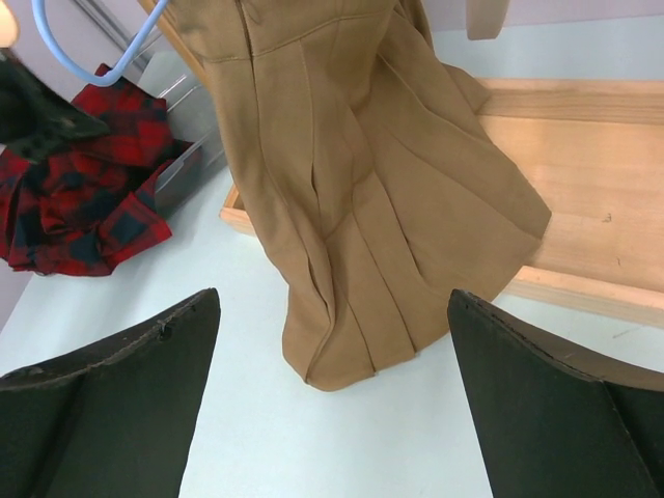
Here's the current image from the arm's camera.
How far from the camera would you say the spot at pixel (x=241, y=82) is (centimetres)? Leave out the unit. 24.2
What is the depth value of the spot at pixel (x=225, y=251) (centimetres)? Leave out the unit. 56.5
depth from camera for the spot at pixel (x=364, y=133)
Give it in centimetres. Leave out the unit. 41.7
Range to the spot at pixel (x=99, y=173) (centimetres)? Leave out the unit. 53.3
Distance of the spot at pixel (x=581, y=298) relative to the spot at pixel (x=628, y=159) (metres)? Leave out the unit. 0.178
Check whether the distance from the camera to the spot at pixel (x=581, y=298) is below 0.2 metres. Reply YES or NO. NO.
